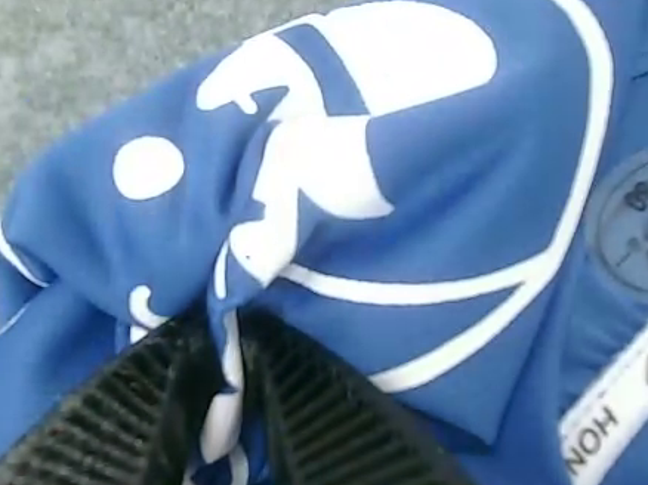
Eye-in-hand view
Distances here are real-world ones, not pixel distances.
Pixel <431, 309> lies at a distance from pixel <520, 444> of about 1.1 in.
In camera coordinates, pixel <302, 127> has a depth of 4.4 in.
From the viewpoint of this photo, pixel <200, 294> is 4.4 in away.
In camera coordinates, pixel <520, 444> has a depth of 4.7 in.
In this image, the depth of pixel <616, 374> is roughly 4.9 in.
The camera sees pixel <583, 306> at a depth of 4.9 in.
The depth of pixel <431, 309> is 4.5 in.
